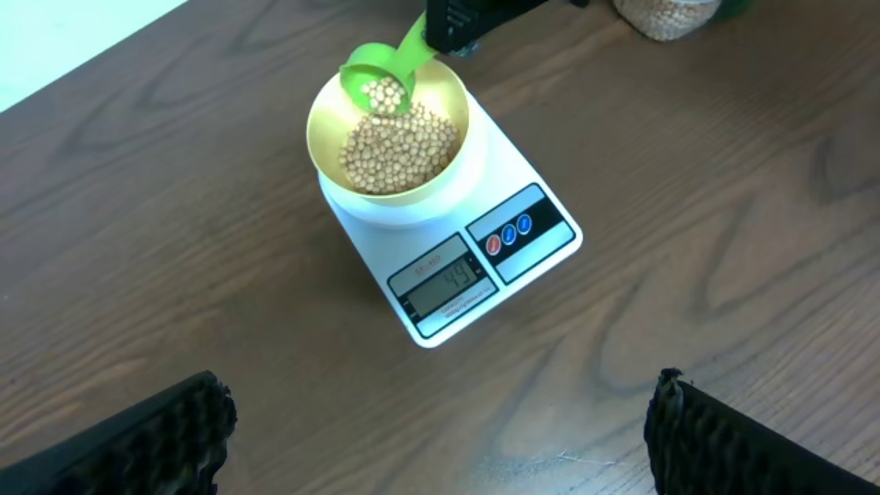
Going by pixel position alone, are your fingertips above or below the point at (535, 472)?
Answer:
above
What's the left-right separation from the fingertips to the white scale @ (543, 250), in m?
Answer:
right: 0.076
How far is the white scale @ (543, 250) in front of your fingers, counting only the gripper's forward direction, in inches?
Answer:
9.2
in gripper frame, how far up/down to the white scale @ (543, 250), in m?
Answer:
down: 0.079
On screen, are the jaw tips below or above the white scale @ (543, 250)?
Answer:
below
